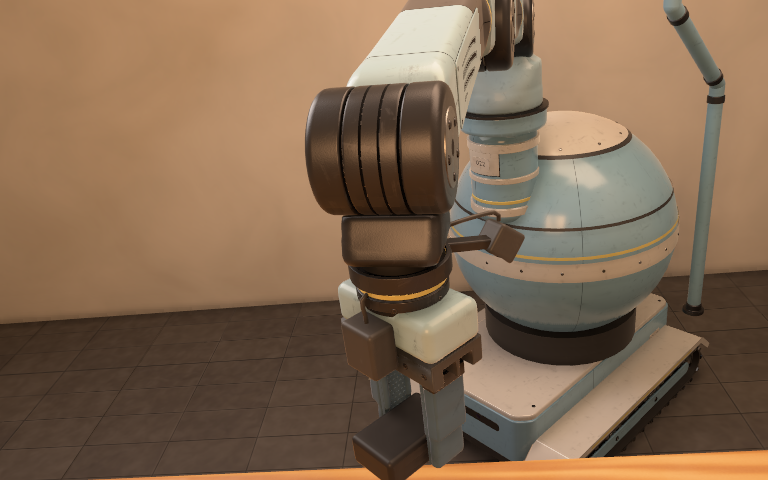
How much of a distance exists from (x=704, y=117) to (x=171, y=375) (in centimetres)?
186.6

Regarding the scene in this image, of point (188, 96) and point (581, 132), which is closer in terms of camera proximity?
point (581, 132)

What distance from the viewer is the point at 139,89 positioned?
203.4 centimetres

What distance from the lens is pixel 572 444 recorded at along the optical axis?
1375 mm

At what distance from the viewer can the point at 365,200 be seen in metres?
0.37

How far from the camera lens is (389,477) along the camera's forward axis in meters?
0.45

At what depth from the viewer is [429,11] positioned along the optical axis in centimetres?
53.2

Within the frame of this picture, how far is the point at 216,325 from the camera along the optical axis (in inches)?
89.40

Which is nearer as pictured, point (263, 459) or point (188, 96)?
point (263, 459)

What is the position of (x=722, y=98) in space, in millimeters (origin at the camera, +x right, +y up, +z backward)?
(752, 314, -1406)

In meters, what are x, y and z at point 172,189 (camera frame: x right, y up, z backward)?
(-0.728, 0.174, -2.179)

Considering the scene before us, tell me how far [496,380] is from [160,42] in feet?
4.68

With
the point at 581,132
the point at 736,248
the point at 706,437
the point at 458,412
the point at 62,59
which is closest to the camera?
the point at 458,412

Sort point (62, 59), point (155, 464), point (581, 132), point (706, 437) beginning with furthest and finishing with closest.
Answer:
1. point (62, 59)
2. point (155, 464)
3. point (706, 437)
4. point (581, 132)

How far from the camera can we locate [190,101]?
6.698 ft

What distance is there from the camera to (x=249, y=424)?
1768 millimetres

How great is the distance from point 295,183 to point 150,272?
666 millimetres

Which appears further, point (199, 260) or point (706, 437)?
point (199, 260)

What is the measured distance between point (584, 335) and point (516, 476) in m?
1.00

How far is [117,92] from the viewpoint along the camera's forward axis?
6.701ft

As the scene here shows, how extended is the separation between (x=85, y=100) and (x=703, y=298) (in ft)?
6.95

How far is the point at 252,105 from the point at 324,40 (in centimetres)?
31.6

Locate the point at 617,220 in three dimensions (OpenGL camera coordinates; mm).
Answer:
(477, 40, -1294)
